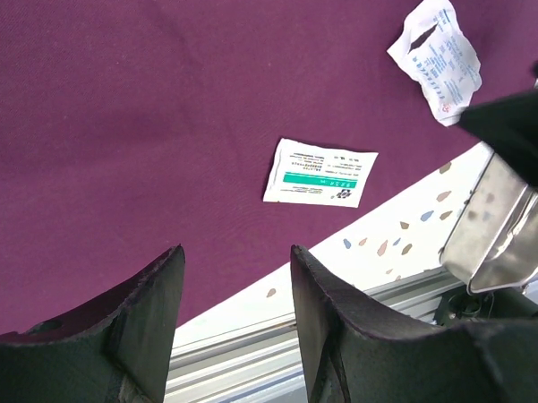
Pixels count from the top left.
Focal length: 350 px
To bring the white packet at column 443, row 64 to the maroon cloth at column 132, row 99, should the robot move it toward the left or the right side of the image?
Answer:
left
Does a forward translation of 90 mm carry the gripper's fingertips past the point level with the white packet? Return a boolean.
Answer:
false
